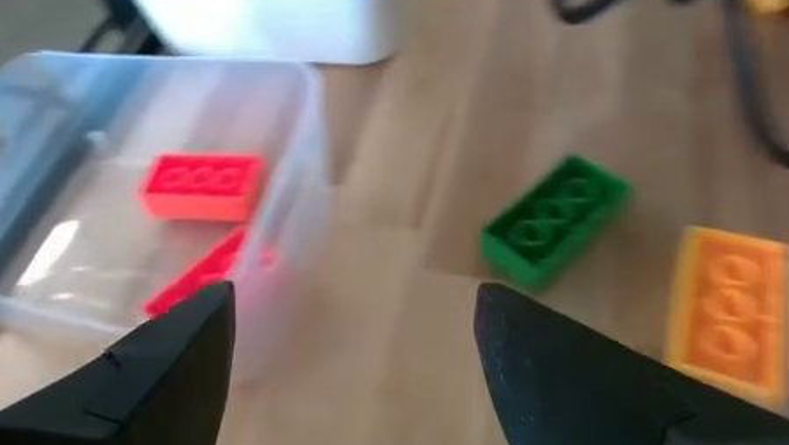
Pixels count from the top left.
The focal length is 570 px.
### Passing an item from the spot of the green block at <538, 234> to the spot of the orange block at <728, 322>, which image direction does it move: right or left?
right

### After turning the image a quarter turn counterclockwise, would the orange block at <728, 322> sit below or above the red block at <201, 187>?
above

### Seen by the camera, which item is not farther left, the green block at <538, 234> or the red block at <201, 187>?
the green block

### A curtain is raised over the photo from its bottom edge. Which of the green block at <538, 234> or the orange block at <728, 322> gets covered first?
the orange block

### Suppose you list the objects from nearest to farthest relative to the camera. Is the orange block at <728, 322> listed earlier than the red block at <201, 187>?
yes

### Under the rule 'ignore the orange block at <728, 322> unless it is the nearer of it and the red block at <201, 187> to the lens', is the orange block at <728, 322> ignored?
no

